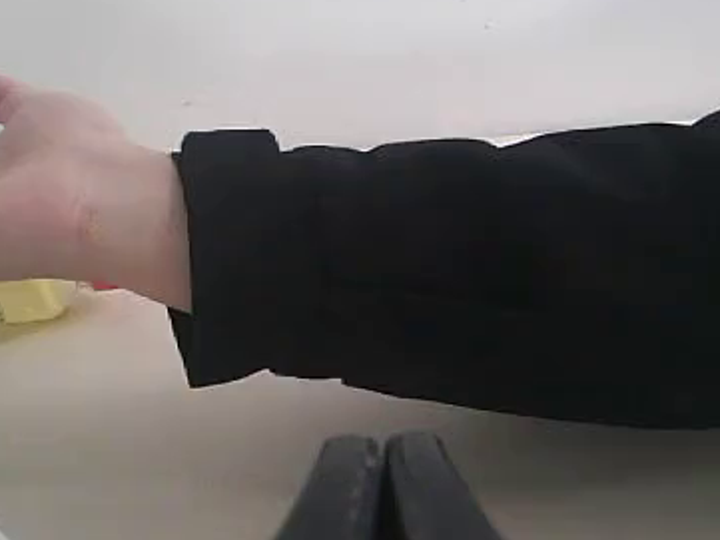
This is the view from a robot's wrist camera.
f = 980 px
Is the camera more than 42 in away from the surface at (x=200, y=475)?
No.
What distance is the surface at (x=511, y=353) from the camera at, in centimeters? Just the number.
33.4
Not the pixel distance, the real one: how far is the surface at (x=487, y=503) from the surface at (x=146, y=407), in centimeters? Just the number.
17.1
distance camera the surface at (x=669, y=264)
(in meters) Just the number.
0.325
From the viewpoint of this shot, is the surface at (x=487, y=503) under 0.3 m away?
No.
